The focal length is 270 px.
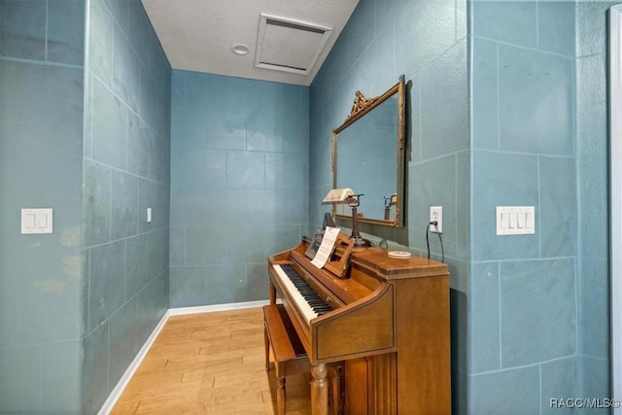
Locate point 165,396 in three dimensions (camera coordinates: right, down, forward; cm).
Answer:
(-94, 122, 174)

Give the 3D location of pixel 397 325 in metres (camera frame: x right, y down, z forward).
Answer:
(0.35, 0.48, 1.10)

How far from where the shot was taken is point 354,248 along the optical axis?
1608 mm

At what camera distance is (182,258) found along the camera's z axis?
310 cm

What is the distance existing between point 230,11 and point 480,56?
193 cm

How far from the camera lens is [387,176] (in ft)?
5.44

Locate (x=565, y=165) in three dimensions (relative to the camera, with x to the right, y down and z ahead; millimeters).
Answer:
(1222, -201, 1291)

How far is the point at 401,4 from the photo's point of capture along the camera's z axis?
1.55m

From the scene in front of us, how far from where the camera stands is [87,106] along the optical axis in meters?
1.37

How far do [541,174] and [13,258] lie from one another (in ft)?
8.21

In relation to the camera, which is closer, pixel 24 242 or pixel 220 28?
pixel 24 242

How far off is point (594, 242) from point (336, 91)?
2.11 m

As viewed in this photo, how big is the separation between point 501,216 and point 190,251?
301 cm

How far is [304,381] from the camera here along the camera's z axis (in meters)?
1.89

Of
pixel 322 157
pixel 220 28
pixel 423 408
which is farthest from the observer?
pixel 322 157

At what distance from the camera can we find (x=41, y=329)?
1.30 metres

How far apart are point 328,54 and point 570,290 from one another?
2642 mm

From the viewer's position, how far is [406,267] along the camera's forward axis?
3.62 feet

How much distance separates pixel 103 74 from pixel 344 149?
1695mm

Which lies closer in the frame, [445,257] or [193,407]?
[445,257]

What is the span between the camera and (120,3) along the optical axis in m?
1.74

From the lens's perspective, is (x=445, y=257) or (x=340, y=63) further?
(x=340, y=63)

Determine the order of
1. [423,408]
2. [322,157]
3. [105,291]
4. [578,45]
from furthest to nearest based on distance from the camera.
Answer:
[322,157]
[105,291]
[578,45]
[423,408]
